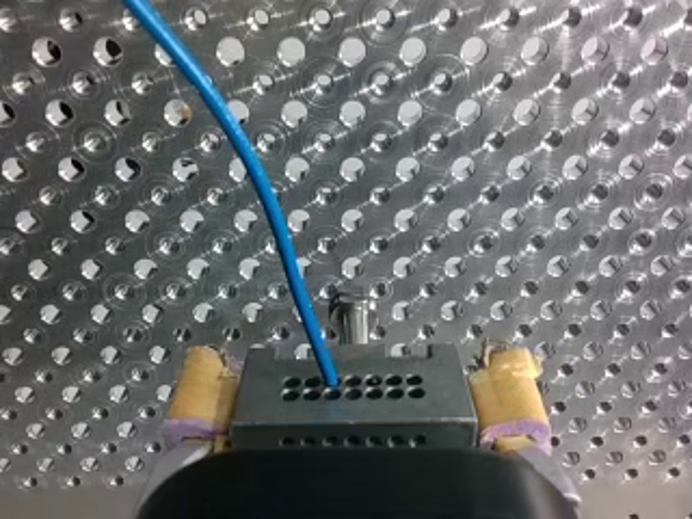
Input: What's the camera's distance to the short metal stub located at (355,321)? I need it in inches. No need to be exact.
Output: 10 in from the camera.
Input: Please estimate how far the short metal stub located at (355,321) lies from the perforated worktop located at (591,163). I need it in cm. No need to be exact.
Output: They're about 11 cm apart.
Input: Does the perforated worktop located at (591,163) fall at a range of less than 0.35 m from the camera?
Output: yes
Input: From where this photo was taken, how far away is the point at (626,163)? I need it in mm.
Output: Maybe 239 mm.
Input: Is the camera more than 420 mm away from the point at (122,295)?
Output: no
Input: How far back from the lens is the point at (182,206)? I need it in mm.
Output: Estimated at 243 mm.
